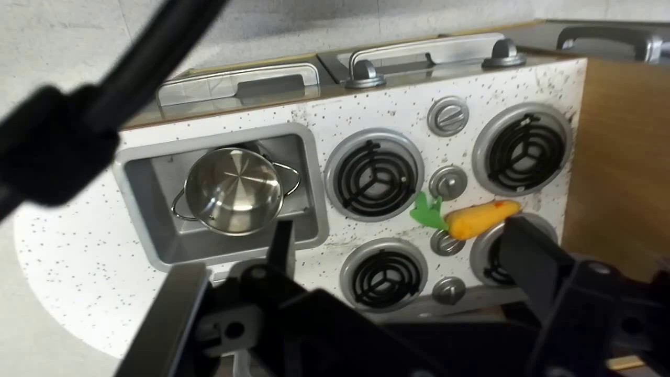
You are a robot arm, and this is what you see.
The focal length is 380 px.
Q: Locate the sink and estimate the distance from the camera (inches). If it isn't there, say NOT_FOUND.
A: 320,209, 21.3 inches
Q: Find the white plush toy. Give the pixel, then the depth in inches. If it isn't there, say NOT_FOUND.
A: NOT_FOUND
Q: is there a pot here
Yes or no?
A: yes
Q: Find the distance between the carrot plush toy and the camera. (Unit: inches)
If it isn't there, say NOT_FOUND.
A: 21.6
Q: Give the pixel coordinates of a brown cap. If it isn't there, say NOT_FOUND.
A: NOT_FOUND
